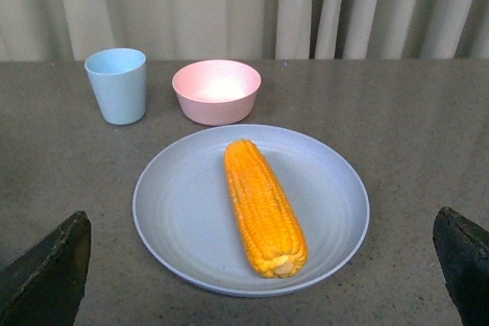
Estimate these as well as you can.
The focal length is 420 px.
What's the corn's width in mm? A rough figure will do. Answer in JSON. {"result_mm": 47}
